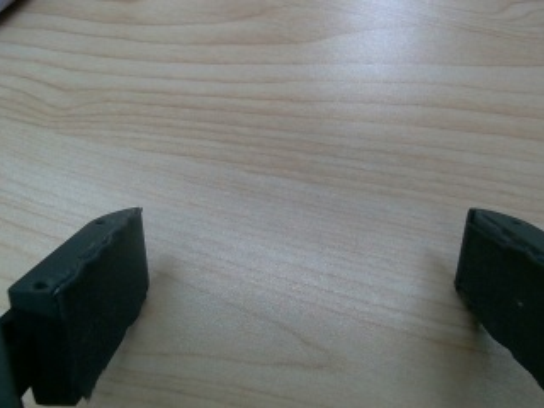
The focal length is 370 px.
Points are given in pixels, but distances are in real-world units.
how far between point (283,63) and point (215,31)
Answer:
Looks like 0.033 meters.
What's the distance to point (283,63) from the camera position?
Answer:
0.141 meters from the camera.
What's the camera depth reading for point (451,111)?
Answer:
Estimated at 0.130 meters.
